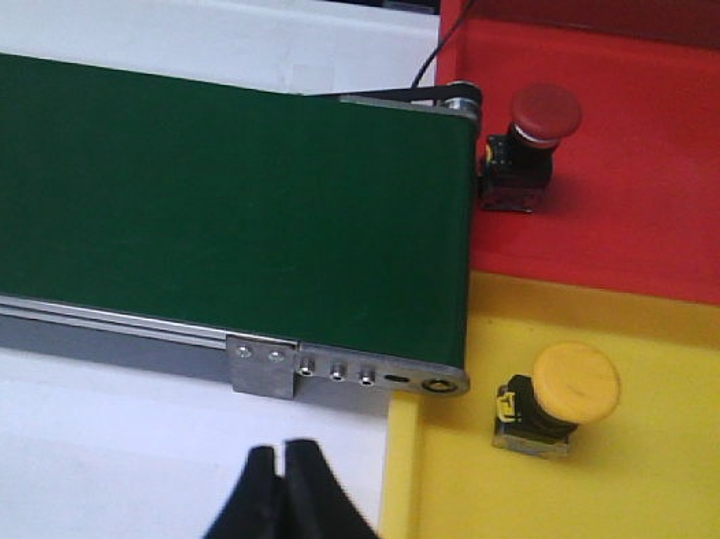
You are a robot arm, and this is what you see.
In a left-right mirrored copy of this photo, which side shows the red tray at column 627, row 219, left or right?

left

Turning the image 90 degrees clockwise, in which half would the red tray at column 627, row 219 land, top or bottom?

bottom

